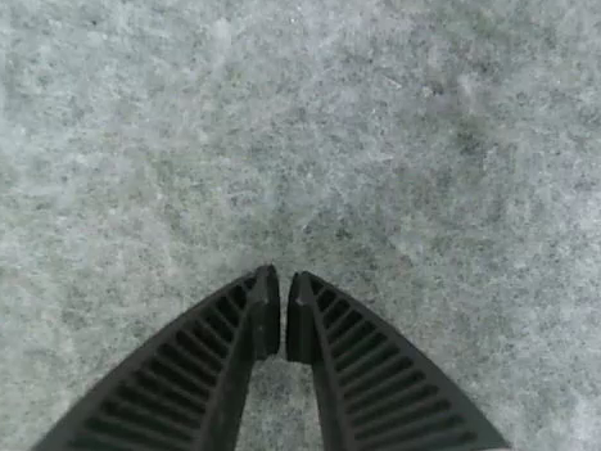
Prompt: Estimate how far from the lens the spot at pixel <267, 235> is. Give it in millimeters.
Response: Approx. 143 millimeters

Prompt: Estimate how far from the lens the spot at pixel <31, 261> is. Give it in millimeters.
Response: Approx. 137 millimeters

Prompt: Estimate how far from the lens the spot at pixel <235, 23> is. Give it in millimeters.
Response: Approx. 146 millimeters

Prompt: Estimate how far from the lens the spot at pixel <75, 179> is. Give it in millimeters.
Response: Approx. 140 millimeters

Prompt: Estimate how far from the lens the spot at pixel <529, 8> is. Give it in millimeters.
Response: Approx. 154 millimeters

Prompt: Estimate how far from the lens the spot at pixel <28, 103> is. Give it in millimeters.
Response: Approx. 140 millimeters

